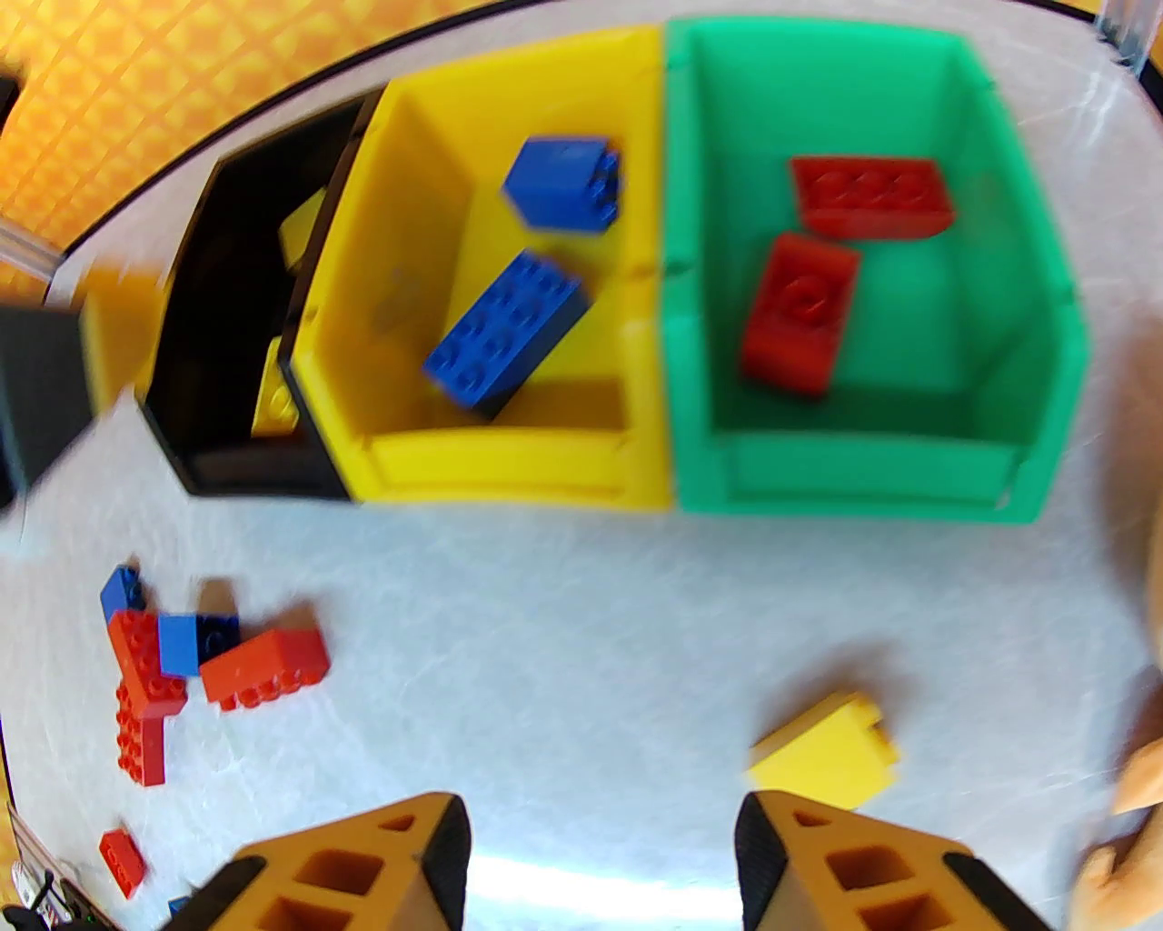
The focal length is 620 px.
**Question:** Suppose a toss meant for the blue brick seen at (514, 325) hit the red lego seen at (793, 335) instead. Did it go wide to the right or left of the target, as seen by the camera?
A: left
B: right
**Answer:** B: right

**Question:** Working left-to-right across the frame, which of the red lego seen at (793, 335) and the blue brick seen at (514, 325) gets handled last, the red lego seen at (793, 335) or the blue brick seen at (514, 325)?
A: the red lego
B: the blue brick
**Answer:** A: the red lego

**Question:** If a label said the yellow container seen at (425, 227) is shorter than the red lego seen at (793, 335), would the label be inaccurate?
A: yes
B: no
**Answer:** A: yes

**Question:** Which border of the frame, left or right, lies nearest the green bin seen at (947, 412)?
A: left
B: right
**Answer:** B: right

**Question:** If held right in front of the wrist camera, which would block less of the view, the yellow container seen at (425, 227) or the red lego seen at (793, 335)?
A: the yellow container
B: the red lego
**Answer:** B: the red lego

